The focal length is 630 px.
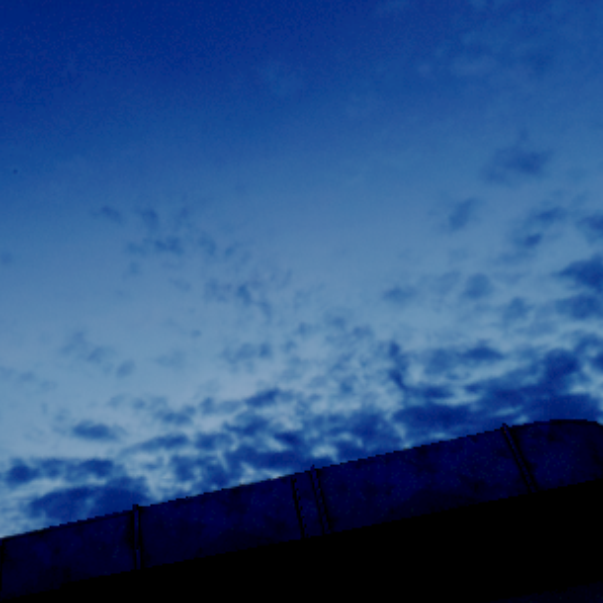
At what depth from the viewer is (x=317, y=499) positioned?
3498mm

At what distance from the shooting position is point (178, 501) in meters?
3.59

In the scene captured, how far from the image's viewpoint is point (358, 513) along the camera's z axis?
11.4 ft

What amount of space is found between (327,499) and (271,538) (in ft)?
1.13

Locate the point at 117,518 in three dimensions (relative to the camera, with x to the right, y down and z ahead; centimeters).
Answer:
(-106, 122, 358)

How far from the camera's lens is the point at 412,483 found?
3499mm

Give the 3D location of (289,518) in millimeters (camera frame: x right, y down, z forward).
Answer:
(-115, 1126, 3484)

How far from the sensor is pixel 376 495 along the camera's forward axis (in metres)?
3.49

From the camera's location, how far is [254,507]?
3.53 meters

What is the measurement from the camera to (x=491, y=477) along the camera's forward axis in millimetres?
3471

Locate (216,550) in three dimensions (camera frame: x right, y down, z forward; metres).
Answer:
(-0.49, 1.29, 3.45)

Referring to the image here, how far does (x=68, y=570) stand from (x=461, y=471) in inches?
83.8

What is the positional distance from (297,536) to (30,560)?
1488 millimetres

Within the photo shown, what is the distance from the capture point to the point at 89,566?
3.48 meters

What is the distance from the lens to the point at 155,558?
3466 millimetres
